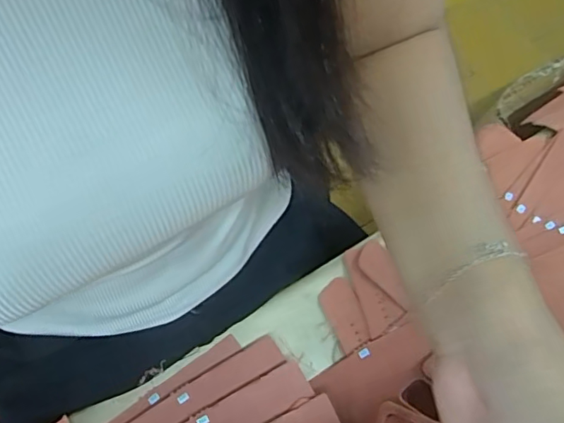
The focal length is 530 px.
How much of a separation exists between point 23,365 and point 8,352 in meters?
0.02

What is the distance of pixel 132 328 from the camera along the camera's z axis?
358 millimetres

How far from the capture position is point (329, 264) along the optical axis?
44.7 centimetres

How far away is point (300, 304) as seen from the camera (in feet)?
1.41

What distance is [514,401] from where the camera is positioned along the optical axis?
0.644 ft

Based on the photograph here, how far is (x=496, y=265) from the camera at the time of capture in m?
0.23

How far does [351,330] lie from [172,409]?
153mm

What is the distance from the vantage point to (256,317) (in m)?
0.42

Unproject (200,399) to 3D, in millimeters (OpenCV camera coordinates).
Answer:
(-61, 141, 382)

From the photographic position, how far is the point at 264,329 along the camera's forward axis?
419 mm

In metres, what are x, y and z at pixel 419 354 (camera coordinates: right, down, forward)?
(0.100, 0.105, 0.383)

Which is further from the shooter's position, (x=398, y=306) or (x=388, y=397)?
(x=398, y=306)

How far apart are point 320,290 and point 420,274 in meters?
0.19

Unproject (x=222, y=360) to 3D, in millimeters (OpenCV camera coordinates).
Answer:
(-47, 118, 405)

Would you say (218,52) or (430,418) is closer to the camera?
(218,52)

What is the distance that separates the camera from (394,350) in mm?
393

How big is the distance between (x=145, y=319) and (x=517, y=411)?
24.4cm

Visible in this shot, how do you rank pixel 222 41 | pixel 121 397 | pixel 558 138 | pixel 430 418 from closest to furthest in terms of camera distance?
pixel 222 41, pixel 430 418, pixel 121 397, pixel 558 138

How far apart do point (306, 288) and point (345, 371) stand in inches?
2.94

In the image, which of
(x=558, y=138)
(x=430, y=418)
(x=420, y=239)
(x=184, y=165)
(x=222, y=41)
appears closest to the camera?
(x=222, y=41)

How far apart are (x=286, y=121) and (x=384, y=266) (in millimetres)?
253

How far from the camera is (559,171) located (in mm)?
479
